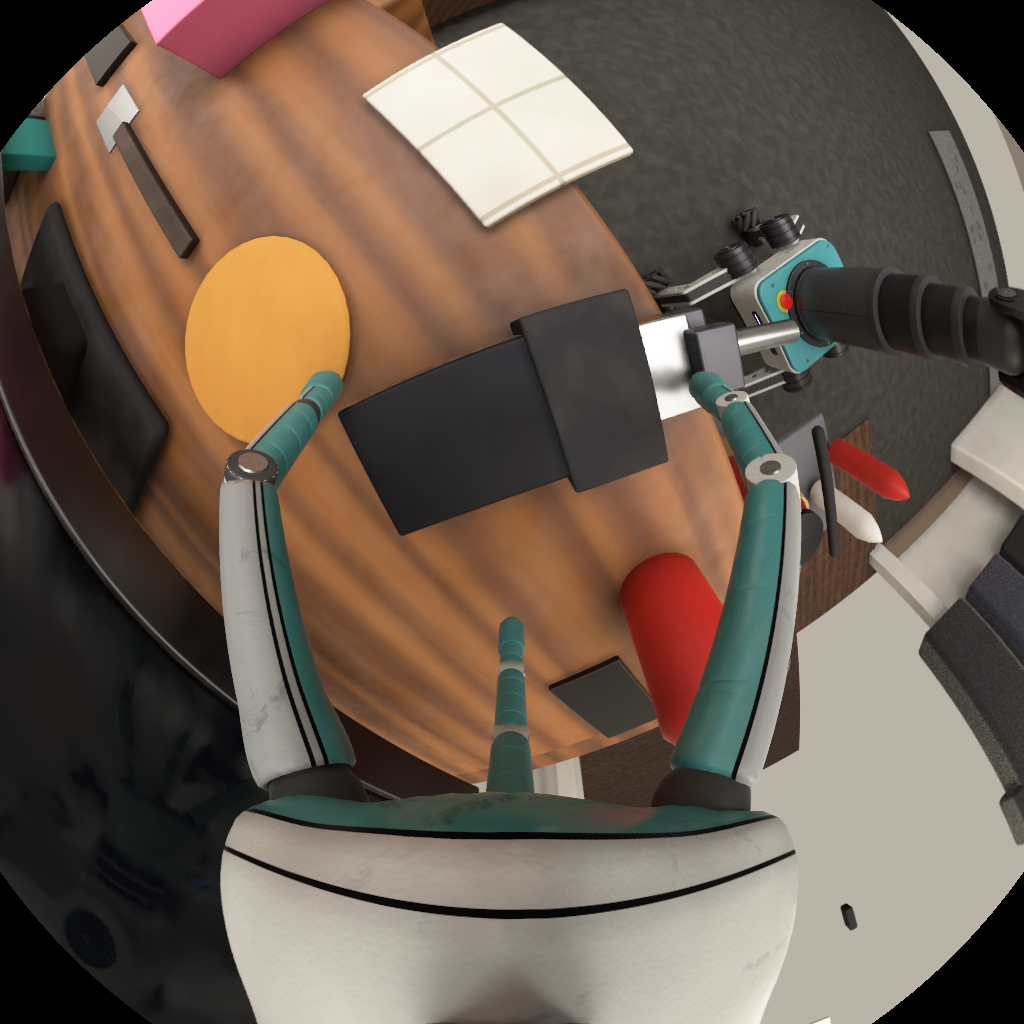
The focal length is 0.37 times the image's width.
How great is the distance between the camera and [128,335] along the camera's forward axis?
0.168 metres

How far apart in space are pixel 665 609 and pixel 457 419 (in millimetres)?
170

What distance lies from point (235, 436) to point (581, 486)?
0.232 meters

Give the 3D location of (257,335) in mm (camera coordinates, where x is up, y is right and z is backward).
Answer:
(109, -158, -179)

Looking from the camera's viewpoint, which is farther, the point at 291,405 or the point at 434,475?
the point at 434,475

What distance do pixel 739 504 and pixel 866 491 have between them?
1.711 m

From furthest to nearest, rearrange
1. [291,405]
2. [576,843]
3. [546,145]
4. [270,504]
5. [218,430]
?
[218,430] → [546,145] → [291,405] → [270,504] → [576,843]

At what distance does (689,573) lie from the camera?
0.792 feet

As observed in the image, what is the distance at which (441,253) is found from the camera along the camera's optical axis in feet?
0.561

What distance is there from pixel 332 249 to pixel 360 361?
0.074 m

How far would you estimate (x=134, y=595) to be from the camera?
4.60 inches

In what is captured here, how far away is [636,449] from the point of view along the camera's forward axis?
0.169 metres

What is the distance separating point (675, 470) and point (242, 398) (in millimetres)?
293

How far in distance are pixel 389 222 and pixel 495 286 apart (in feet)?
0.243

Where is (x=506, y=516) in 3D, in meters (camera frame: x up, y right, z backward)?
(-0.003, -0.004, -0.249)

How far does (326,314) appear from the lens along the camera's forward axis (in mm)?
177

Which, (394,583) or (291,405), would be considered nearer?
(291,405)

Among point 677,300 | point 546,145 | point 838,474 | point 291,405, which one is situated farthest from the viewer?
point 838,474

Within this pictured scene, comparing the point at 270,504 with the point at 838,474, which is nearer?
the point at 270,504

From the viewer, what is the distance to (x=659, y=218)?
0.782 metres

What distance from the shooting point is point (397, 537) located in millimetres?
256

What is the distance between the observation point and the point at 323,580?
27.6cm

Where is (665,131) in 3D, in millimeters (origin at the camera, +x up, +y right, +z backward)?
(1113, 449, -630)
